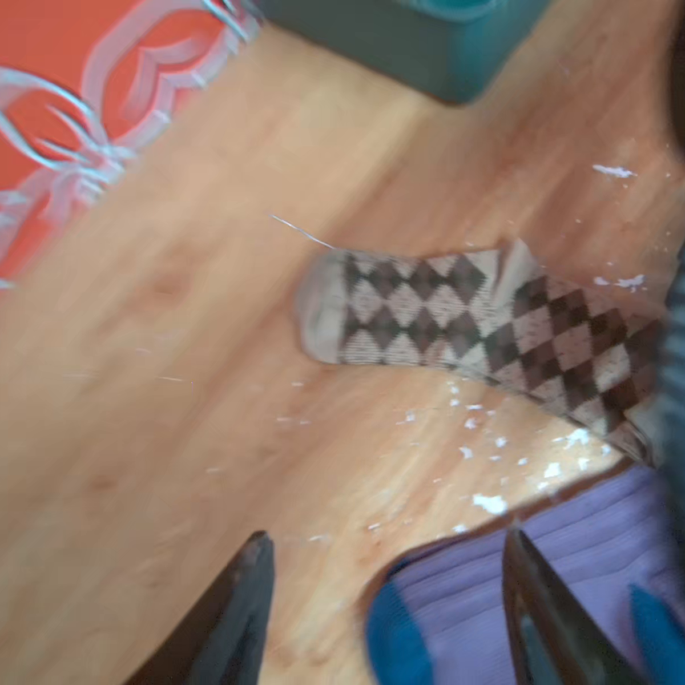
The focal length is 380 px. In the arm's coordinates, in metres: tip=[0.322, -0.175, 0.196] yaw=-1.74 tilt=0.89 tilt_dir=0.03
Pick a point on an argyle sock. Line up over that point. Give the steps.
Argyle sock: at (474, 315)
Where the gripper would land: (442, 521)
Error right in the image ~ 0.034 m
Error up in the image ~ 0.131 m
Image right, in the arm's axes = (cos(yaw), sin(yaw)) = (cos(-1.74), sin(-1.74)) = (-0.168, -0.986)
Image up, in the arm's axes = (-sin(yaw), cos(yaw)) = (0.986, -0.168)
Move = error right * image right + error up * image up = 0.034 * (-0.168, -0.986) + 0.131 * (0.986, -0.168) = (0.123, -0.056) m
Goal = tip + move = (0.322, -0.175) + (0.123, -0.056) = (0.445, -0.231) m
Length of the move = sqrt(0.123**2 + (-0.056)**2) = 0.135 m
Lined up before moving (within 0.02 m)? 0.135 >= 0.02, so no
